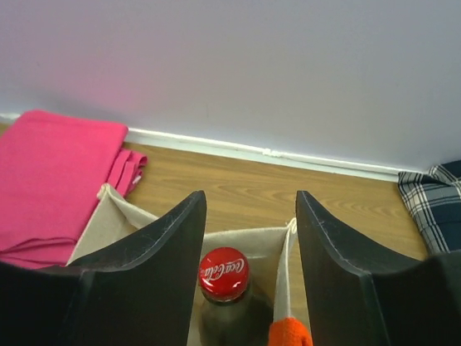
Q1. For the bottle, what's the left/right correction for the gripper?
A1. Looks like 0.009 m to the left.

Q2. How far left/right must the TCP travel to sit in line with the red cap?
A2. About 0.014 m to the left.

Q3. How far left or right should I steer the arm to line up with the orange strap?
A3. I'd say 0.020 m to the right.

Q4. Quick one: depth of the orange strap?
A4. Maybe 0.169 m.

